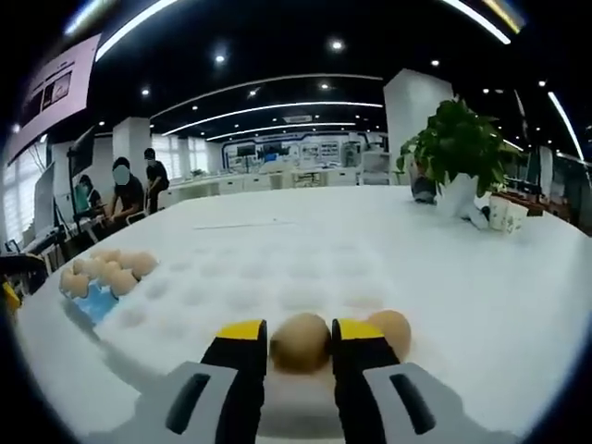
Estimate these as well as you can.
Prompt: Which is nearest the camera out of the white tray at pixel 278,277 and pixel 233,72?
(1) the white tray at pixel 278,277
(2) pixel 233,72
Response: 1

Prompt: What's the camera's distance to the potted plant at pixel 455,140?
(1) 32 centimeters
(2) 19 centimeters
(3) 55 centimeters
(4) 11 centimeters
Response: 1

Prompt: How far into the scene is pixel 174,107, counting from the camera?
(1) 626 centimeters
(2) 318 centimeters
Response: 2

